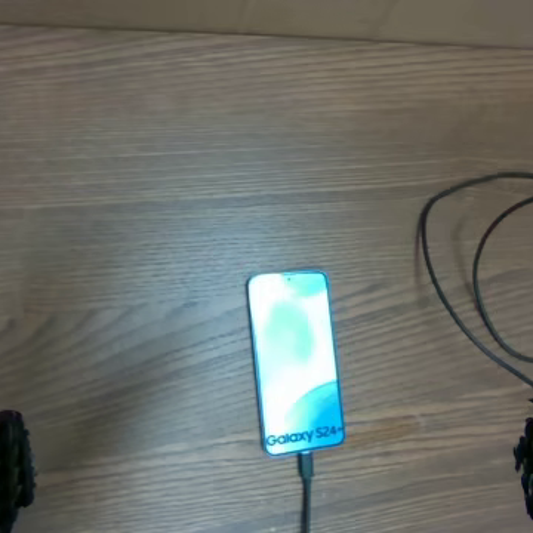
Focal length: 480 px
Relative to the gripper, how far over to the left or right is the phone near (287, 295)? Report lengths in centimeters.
Right: 2.4 centimeters.
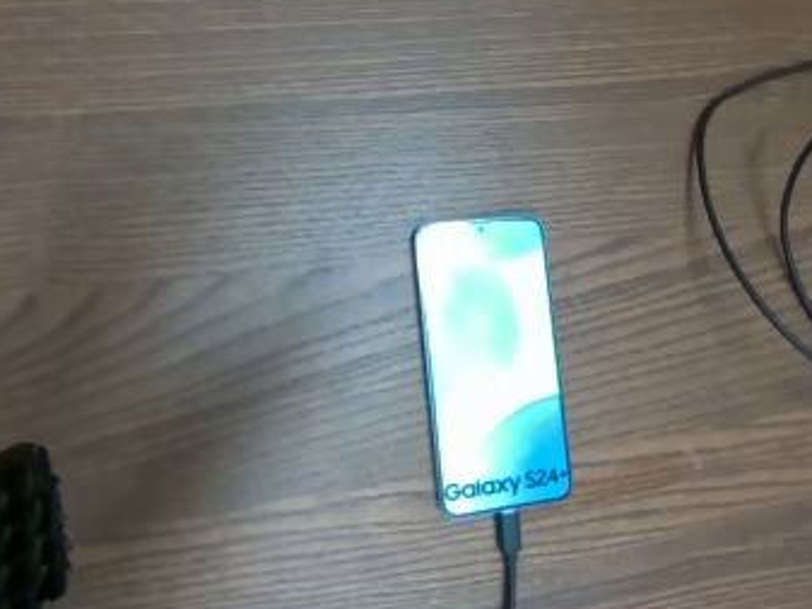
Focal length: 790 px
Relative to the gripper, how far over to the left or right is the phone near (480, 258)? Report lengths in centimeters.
Right: 2.4 centimeters.
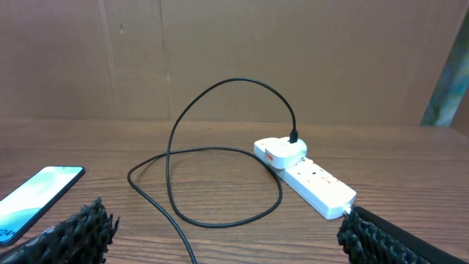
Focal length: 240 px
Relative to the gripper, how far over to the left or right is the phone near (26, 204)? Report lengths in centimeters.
Left: 30.0 centimeters.
